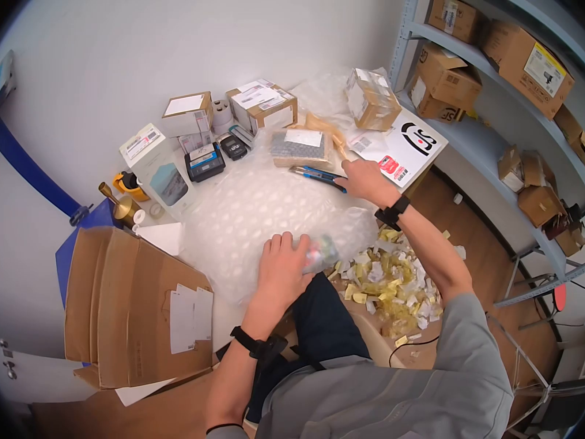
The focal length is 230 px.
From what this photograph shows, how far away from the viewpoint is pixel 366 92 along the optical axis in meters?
0.54

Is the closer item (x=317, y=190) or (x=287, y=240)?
(x=287, y=240)

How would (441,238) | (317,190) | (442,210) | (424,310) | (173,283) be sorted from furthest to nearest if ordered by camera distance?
(442,210), (424,310), (317,190), (441,238), (173,283)

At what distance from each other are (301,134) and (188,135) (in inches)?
13.04

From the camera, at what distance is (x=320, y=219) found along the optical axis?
1.758 ft

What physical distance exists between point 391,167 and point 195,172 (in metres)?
0.55

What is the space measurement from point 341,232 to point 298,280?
13.4cm

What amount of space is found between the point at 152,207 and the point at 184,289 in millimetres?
340

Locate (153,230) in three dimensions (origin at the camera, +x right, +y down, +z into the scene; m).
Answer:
(-0.310, 0.025, 0.435)

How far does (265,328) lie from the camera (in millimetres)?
336

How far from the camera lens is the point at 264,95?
2.059 feet

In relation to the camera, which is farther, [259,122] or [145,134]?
[259,122]

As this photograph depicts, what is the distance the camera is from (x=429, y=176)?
55.69 inches

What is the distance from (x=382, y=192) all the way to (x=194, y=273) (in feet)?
1.30

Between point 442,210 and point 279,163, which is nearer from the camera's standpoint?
point 279,163

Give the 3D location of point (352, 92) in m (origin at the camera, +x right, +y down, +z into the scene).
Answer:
(0.195, -0.414, 0.632)

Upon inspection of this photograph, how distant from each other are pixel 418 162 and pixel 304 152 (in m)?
0.35

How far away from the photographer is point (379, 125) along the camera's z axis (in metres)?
0.62

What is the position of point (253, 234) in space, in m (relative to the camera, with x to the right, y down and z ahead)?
(-0.092, 0.035, 0.524)

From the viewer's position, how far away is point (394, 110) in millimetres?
553

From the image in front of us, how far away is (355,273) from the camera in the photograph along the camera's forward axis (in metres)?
1.15

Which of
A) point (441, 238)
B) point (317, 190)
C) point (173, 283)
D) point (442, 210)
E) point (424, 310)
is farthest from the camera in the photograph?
point (442, 210)

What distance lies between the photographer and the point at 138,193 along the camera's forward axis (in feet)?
1.75
